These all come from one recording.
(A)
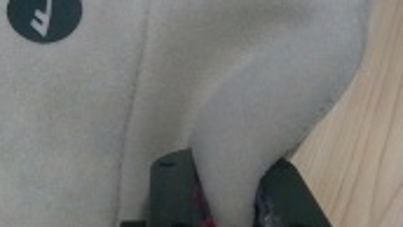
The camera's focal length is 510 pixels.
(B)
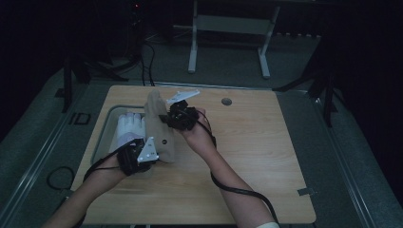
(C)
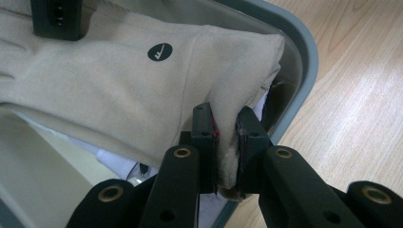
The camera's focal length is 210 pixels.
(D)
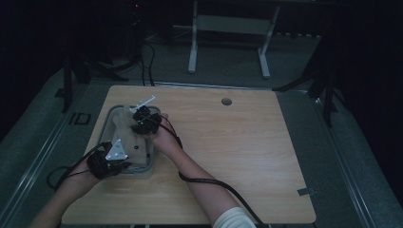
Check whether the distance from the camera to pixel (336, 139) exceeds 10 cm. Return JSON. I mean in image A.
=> {"answer": true}
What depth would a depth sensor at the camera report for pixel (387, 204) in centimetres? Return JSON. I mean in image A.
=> {"answer_cm": 22.0}
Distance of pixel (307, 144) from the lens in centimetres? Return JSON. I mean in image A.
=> {"answer_cm": 24.0}
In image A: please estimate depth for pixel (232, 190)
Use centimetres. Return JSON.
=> {"answer_cm": 9.7}
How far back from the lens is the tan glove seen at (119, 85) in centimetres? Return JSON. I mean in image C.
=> {"answer_cm": 11.8}
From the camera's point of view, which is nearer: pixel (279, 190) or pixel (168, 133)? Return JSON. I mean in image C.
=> {"answer": "pixel (279, 190)"}
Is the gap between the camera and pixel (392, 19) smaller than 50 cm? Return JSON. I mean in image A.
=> {"answer": true}
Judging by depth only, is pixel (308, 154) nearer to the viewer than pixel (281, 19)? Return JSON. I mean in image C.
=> {"answer": false}
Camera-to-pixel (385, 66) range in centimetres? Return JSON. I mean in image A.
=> {"answer_cm": 24.5}
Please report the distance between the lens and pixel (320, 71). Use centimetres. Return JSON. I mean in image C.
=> {"answer_cm": 19.0}
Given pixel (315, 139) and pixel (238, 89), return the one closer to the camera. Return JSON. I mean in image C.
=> {"answer": "pixel (238, 89)"}
